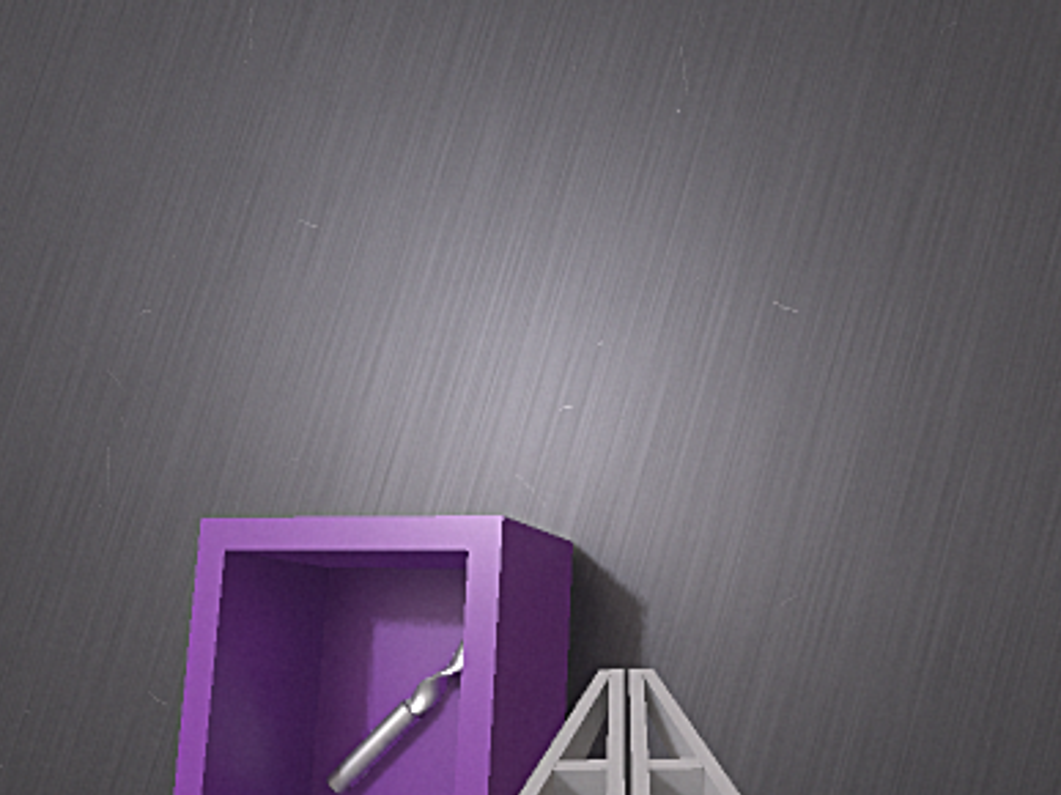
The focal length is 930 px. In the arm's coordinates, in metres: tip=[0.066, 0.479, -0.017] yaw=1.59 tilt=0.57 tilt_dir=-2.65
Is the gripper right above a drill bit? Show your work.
Drill bit: pixel (393, 727)
Going straight down, the gripper lands at: (718, 677)
Gap right in the picture ≈ -0.085 m
Gap up in the picture ≈ -0.011 m
Picture right, in the arm's axes = (cos(yaw), sin(yaw)) = (cos(1.59), sin(1.59)) = (-0.019, 1.000)
Picture up, in the arm's axes = (-sin(yaw), cos(yaw)) = (-1.000, -0.019)
Move = gap right × picture right + gap up × picture up = -0.085 × (-0.019, 1.000) + (-0.011) × (-1.000, -0.019) = (0.013, -0.085) m
New position = tip + move = (0.066, 0.479) + (0.013, -0.085) = (0.079, 0.394) m
Length of the move = √(0.013² + (-0.085)²) = 0.086 m
Lined up (within 0.02 m)? 0.086 ≥ 0.02, so no
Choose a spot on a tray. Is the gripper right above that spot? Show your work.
Tray: pixel (291, 705)
Going straight down, the gripper lands at: (718, 677)
Gap right in the picture ≈ -0.113 m
Gap up in the picture ≈ -0.005 m
Picture right, in the arm's axes = (cos(yaw), sin(yaw)) = (cos(1.59), sin(1.59)) = (-0.019, 1.000)
Picture up, in the arm's axes = (-sin(yaw), cos(yaw)) = (-1.000, -0.019)
Move = gap right × picture right + gap up × picture up = -0.113 × (-0.019, 1.000) + (-0.005) × (-1.000, -0.019) = (0.007, -0.113) m
New position = tip + move = (0.066, 0.479) + (0.007, -0.113) = (0.073, 0.366) m
Length of the move = √(0.007² + (-0.113)²) = 0.113 m
Lined up (within 0.02 m)? 0.113 ≥ 0.02, so no
